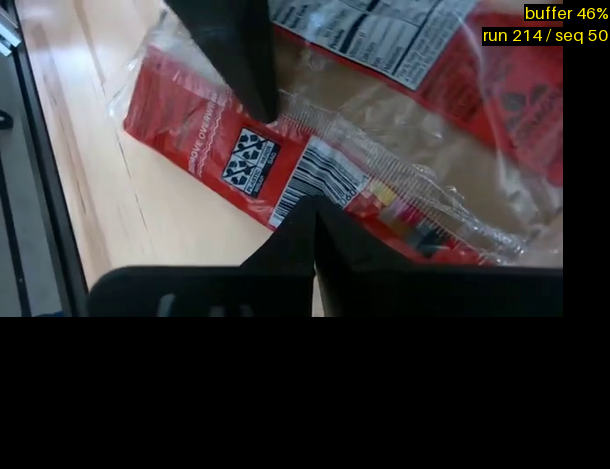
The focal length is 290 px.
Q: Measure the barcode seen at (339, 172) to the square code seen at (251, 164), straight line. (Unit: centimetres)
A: 4.1
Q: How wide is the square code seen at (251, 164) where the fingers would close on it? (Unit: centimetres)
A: 2.0
